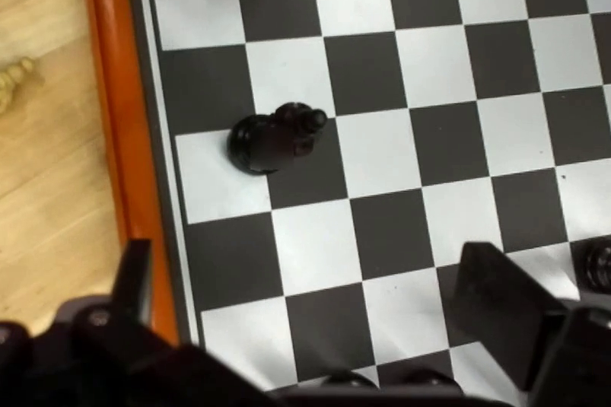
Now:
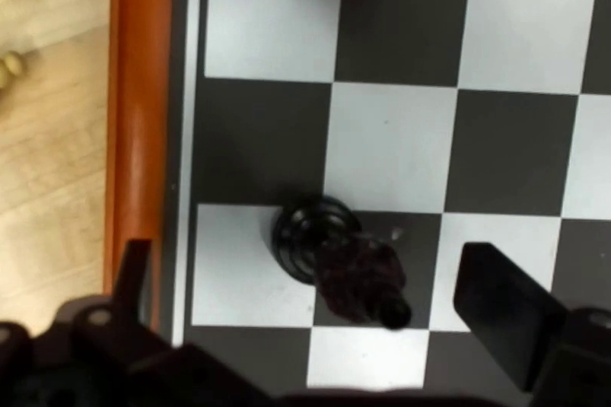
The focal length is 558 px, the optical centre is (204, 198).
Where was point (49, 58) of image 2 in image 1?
[47, 63]
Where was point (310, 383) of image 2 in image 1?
[279, 253]
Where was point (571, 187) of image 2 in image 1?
[408, 88]
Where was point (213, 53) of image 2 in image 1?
[165, 35]
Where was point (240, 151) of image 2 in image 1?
[195, 96]
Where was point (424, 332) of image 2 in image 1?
[346, 201]
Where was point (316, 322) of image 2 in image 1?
[273, 207]
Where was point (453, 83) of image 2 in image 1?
[319, 34]
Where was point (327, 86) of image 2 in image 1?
[242, 46]
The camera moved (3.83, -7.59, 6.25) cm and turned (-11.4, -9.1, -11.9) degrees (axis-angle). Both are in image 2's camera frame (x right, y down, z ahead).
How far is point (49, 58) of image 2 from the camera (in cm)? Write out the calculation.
Match in image 1: (47, 63)
Lens distortion: small
Corrected for the turn = (47, 63) rotated by (11.4, 9.1, 11.9) degrees = (175, -78)
Parallax in y = -78 - 58 = -136 px
Pixels from centre = -78 - 198 = -276 px
Depth = (focal length * move down - pixels from centre * move ahead) / parallax = (558 * (-7.59) - (-276) * 6.25) / (-136) = (-4235.22 - (-1725)) / (-136) = -2510.22 / (-136) = 18.5 cm
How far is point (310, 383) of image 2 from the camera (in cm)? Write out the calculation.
Match in image 1: (279, 253)
Lens distortion: small
Corrected for the turn = (279, 253) rotated by (11.4, 9.1, 11.9) degrees = (369, 166)
Parallax in y = 166 - 383 = -217 px
Pixels from centre = 166 - 198 = -32 px
Depth = (focal length * move down - pixels from centre * move ahead) / parallax = (558 * (-7.59) - (-32) * 6.25) / (-217) = (-4235.22 - (-200)) / (-217) = -4035.22 / (-217) = 18.6 cm
